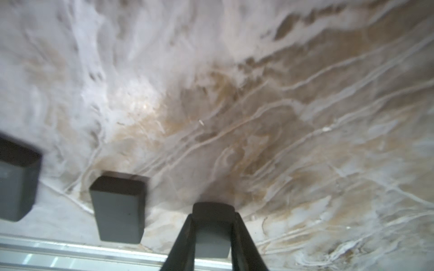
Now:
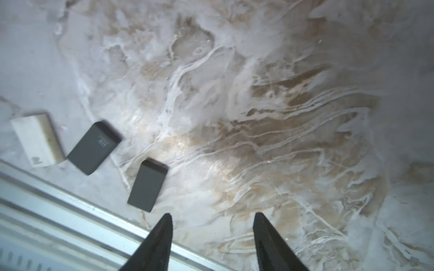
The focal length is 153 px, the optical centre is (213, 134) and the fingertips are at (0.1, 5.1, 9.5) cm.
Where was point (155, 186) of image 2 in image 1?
[131, 214]
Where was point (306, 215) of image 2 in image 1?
[385, 195]
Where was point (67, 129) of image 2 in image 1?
out of view
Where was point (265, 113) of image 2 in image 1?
[321, 21]
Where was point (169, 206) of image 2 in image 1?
[167, 224]
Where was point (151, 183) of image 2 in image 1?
[122, 212]
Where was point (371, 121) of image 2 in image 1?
out of view
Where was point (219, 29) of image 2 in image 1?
out of view
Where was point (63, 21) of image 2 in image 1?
out of view
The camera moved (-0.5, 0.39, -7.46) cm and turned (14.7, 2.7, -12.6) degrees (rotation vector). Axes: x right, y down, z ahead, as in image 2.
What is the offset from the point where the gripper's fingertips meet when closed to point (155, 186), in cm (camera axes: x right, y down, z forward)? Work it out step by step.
Match in image 1: (131, 214)
Lens distortion: small
Without the rotation = (131, 214) rotated by (-14.7, -2.7, 12.6) degrees = (82, 250)
Disparity in x = 82 - 155 = -73 px
Pixels from centre = 82 - 213 = -131 px
Depth = (focal length * move right - pixels from centre * move ahead) / disparity = (153 * (-0.5) - (-131) * (-7.46)) / (-73) = (-76.5 - 977.26) / (-73) = -1053.76 / (-73) = 14.4 cm
Right of the camera ≈ -5.5 cm
Down from the camera ≈ 4.6 cm
From the fingertips = (right, down, depth) - fingertips = (-5.5, 4.6, 14.4) - (0.1, 5.1, 9.5) = (-5.6, -0.5, 4.9) cm
Between the fingers? no
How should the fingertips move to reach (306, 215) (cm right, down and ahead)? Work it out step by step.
Match in image 1: (385, 195)
Lens distortion: small
Without the rotation = (385, 195) rotated by (-14.7, -2.7, 12.6) degrees = (375, 285)
Disparity in y = 285 - 215 = 70 px
Pixels from centre = 285 - 134 = 151 px
Depth = (focal length * move down - pixels from centre * move ahead) / disparity = (153 * 0.39 - 151 * (-7.46)) / 70 = (59.67 - (-1126.46)) / 70 = 1186.13 / 70 = 16.9 cm
Right of the camera ≈ 10.2 cm
Down from the camera ≈ 8.4 cm
From the fingertips = (right, down, depth) - fingertips = (10.2, 8.4, 16.9) - (0.1, 5.1, 9.5) = (10.1, 3.3, 7.4) cm
Between the fingers? no
